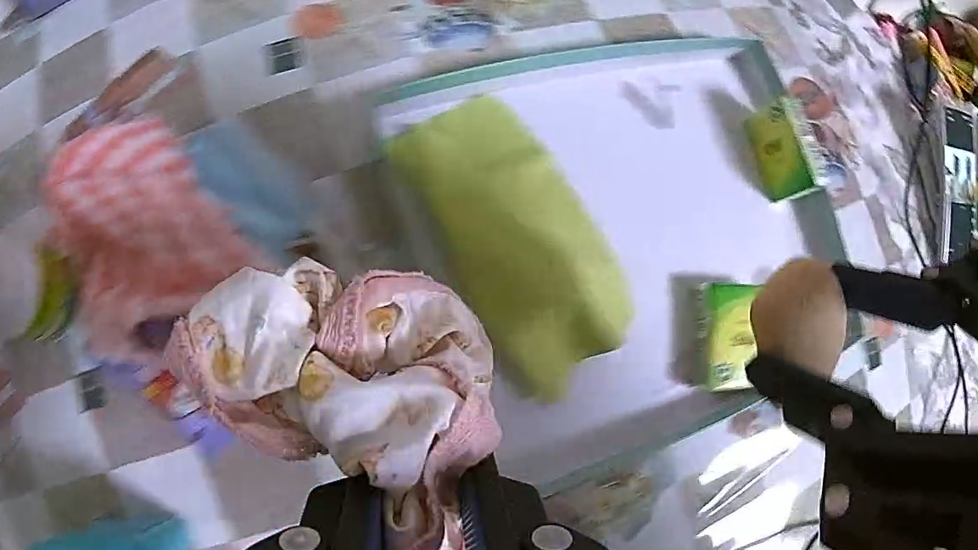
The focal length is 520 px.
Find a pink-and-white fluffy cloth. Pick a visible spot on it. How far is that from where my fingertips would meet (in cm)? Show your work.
Where the fingertips would meet: pixel (415, 442), depth ~ 13.1 cm
Pink-and-white fluffy cloth: pixel (373, 373), depth ~ 10.6 cm
Ahead = object depth - fingertip depth = 10.6 - 13.1 = -2.5 cm
Right of the fingertips ~ -0.9 cm
Down from the fingertips ~ -2.1 cm
Total distance = sqrt(ahead**2 + right**2 + down**2) = sqrt((-2.5)**2 + (-0.9)**2 + (-2.1)**2) = 3.4 cm
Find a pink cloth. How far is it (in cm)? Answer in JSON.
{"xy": [152, 243], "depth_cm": 23.0}
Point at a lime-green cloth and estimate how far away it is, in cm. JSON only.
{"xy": [533, 266], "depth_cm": 26.2}
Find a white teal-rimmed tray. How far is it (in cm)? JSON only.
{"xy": [641, 124], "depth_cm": 30.4}
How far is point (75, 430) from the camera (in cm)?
27.6
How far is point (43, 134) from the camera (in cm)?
29.2
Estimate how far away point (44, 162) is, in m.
0.291
